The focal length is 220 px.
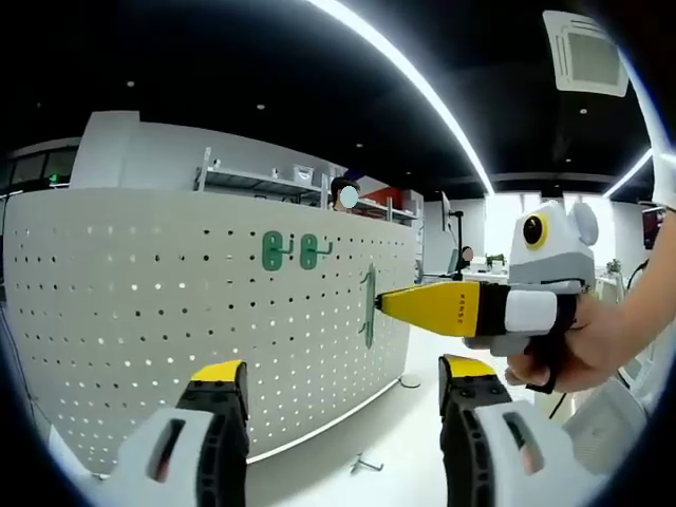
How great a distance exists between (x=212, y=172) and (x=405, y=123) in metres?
2.492

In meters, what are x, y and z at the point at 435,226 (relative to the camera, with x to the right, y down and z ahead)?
(2.297, -0.778, 5.070)

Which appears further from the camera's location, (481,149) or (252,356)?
(481,149)

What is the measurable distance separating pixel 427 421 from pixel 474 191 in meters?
5.778

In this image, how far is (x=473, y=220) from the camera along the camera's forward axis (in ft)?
15.984

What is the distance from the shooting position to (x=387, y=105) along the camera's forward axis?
7.299ft

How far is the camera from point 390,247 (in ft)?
1.357

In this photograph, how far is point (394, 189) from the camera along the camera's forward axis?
483.1 cm

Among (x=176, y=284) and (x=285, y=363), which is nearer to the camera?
(x=176, y=284)

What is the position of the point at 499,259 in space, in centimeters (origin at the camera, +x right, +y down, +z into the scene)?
(284.6, 1.4, 330.8)

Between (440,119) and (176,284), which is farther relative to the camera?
(440,119)

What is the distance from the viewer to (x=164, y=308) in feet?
0.524

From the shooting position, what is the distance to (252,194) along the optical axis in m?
2.676

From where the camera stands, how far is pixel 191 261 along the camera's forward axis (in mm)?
181

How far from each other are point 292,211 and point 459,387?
9.55 inches

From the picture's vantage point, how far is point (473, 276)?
3.032 metres

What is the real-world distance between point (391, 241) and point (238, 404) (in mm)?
383

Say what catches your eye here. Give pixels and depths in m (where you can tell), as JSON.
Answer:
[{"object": "small metal hook", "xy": [367, 465]}, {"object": "green hook plates", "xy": [279, 251], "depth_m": 0.251}, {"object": "pegboard", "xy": [160, 317], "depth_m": 0.156}, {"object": "smooth white bench", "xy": [401, 433], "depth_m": 0.298}]
